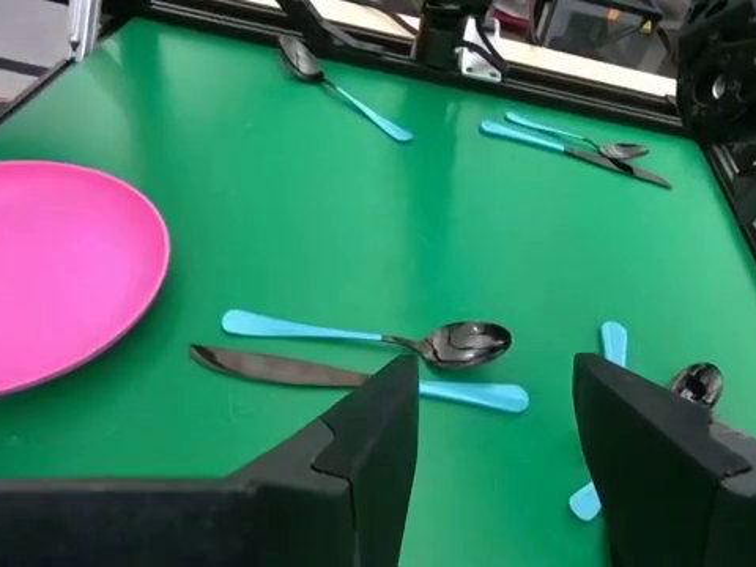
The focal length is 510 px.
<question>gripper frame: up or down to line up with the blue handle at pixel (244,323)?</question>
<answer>Move down.</answer>
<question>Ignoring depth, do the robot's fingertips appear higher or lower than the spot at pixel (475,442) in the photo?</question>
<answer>In the photo, the robot's fingertips appear higher than the spot at pixel (475,442).</answer>
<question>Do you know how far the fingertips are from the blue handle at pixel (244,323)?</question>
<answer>It measures 29 centimeters.</answer>
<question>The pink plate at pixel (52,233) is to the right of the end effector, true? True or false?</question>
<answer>false</answer>
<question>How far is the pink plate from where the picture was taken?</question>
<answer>Looks like 36 centimeters.</answer>
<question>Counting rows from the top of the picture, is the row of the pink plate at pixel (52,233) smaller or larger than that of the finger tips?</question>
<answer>The row number is smaller for the pink plate at pixel (52,233).</answer>
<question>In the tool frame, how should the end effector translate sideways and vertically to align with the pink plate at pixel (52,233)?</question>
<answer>Go 29 centimeters to the left and 4 centimeters down.</answer>
